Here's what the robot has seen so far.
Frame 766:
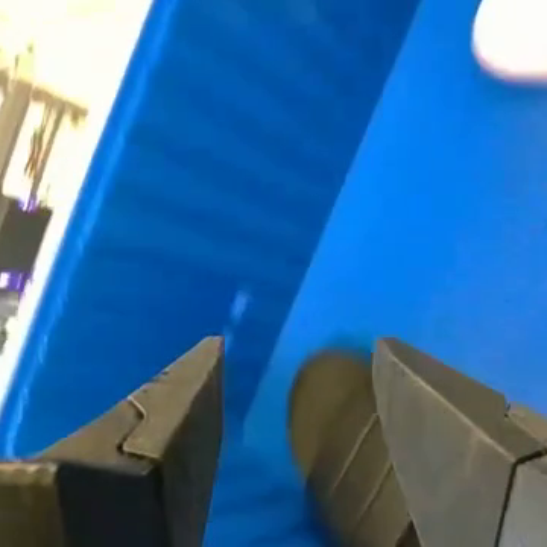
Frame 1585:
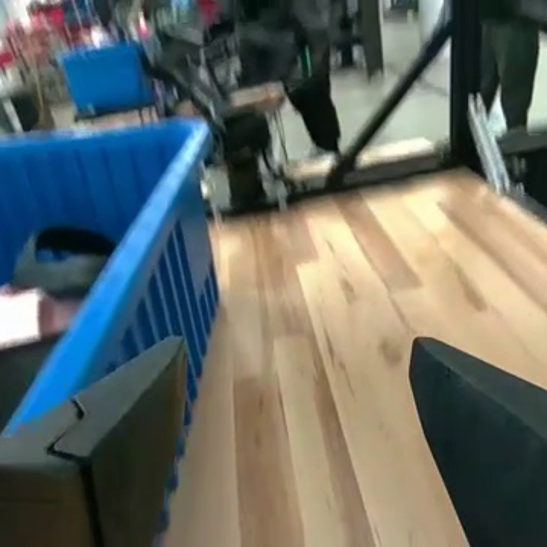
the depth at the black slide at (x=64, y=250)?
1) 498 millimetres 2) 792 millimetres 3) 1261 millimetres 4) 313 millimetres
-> 1
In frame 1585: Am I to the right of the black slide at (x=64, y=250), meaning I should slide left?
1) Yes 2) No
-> 1
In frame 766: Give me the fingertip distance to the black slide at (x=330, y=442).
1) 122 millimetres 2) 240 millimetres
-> 2
